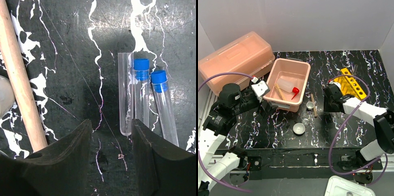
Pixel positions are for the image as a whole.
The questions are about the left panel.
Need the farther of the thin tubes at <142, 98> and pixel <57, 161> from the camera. the thin tubes at <142, 98>
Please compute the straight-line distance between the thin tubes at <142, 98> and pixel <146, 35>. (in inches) about 2.1 inches
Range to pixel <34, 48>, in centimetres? about 15.9 centimetres
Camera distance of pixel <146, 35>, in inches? about 5.6 inches
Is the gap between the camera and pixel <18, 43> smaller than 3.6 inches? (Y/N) N
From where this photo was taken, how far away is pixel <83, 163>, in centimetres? about 10.7 centimetres
